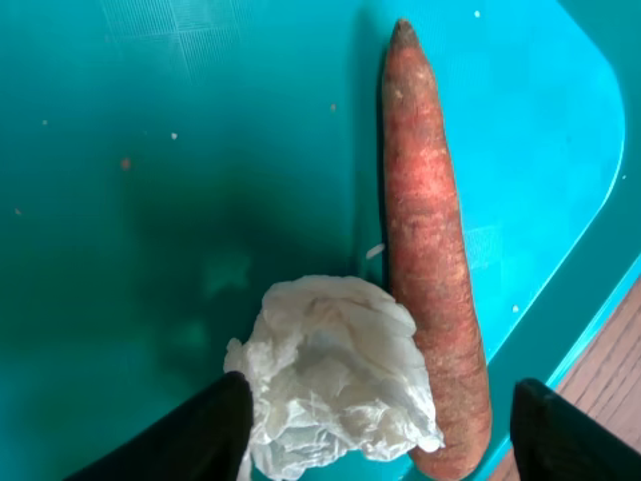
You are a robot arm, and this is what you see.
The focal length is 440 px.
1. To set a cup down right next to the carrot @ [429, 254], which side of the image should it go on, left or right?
right
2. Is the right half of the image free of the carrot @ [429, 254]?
no
